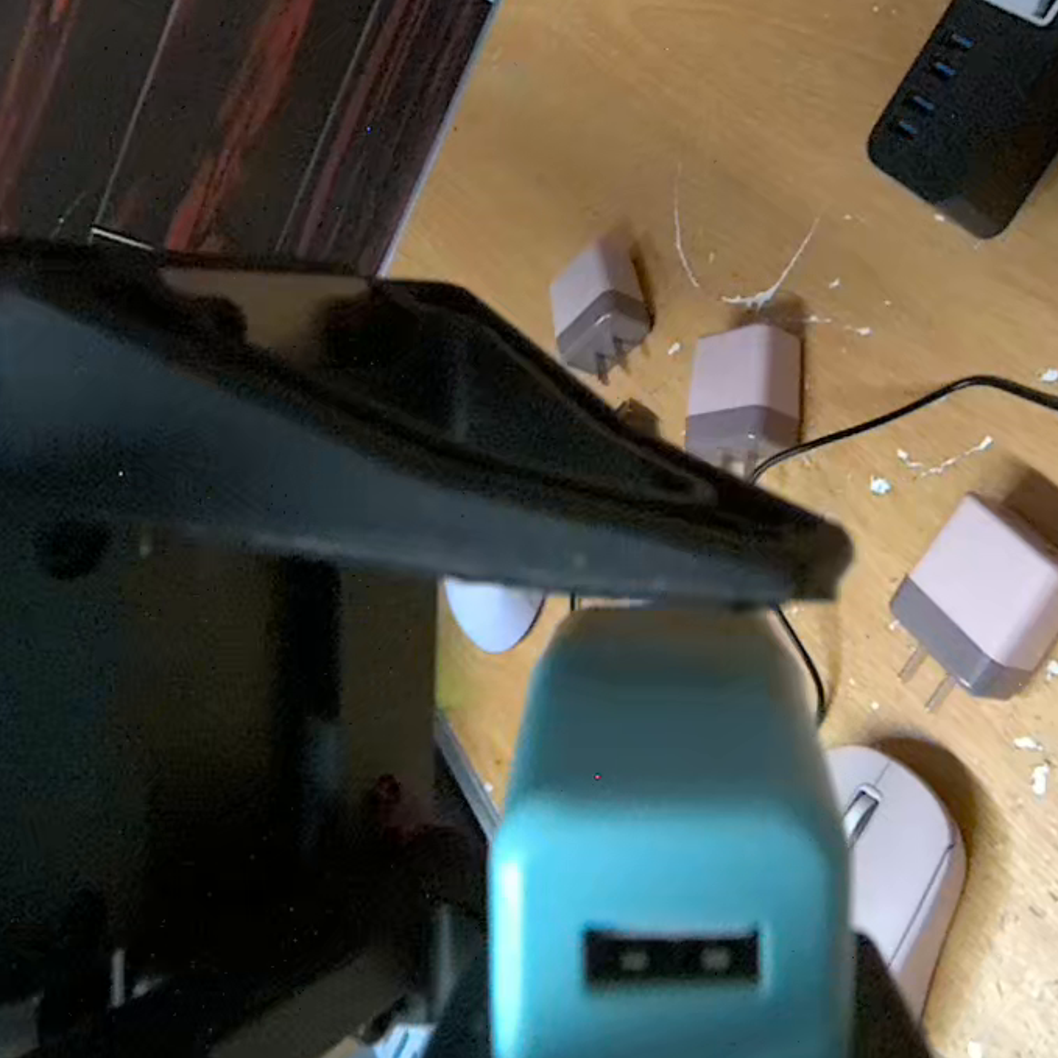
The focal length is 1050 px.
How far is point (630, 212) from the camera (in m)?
0.51
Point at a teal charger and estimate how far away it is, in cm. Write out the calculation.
Location: (673, 946)
Edge pixels: (491, 976), (854, 968)
Span in pixels = sqrt((854 - 491)^2 + (976 - 968)^2) = 363 px
Actual span: about 2.6 cm
Depth = focal length * actual span / span in pixels = 1050 * 2.6 / 363 = 7.5 cm
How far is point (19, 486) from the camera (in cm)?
10.5
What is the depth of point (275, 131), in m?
0.70
